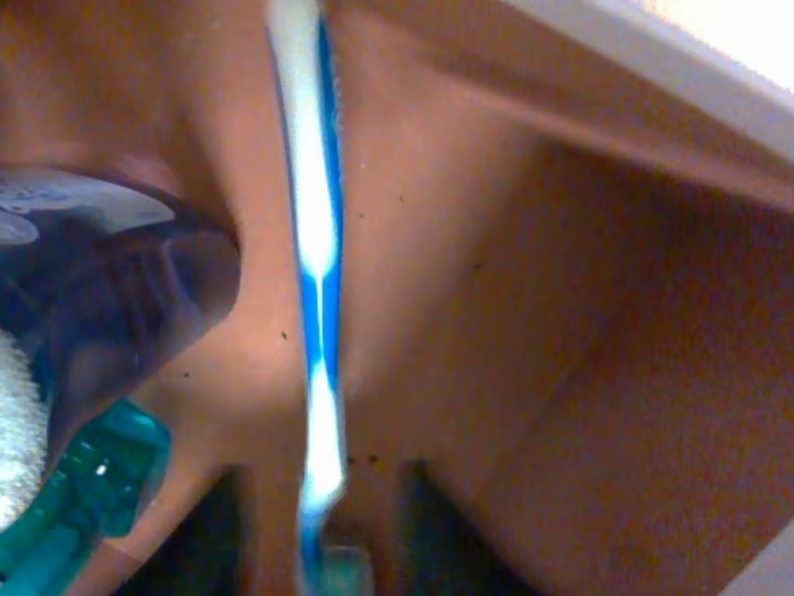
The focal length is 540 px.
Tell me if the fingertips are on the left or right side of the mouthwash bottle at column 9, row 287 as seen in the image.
right
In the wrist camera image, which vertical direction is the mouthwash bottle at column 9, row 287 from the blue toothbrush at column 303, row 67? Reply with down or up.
down
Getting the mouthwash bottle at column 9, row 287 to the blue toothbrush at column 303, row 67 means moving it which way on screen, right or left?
right
